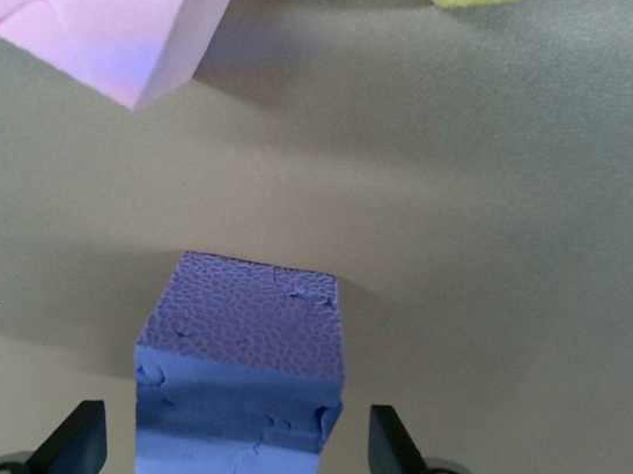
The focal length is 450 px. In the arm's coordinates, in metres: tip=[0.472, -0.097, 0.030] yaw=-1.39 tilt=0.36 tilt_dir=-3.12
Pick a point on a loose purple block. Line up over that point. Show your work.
Loose purple block: pixel (241, 380)
Spot straight below the gripper: (238, 427)
Error right in the picture ≈ 0.005 m
Error up in the picture ≈ 0.039 m
Picture right, in the arm's axes = (cos(yaw), sin(yaw)) = (cos(-1.39), sin(-1.39)) = (0.180, -0.984)
Picture up, in the arm's axes = (-sin(yaw), cos(yaw)) = (0.984, 0.180)
Move = error right · picture right + error up · picture up = 0.005 · (0.180, -0.984) + 0.039 · (0.984, 0.180) = (0.039, 0.002) m
Target = tip + move = (0.472, -0.097) + (0.039, 0.002) = (0.511, -0.095) m
Length of the move = √(0.039² + 0.002²) = 0.039 m
Lined up before the move (within 0.02 m)? 0.039 ≥ 0.02, so no
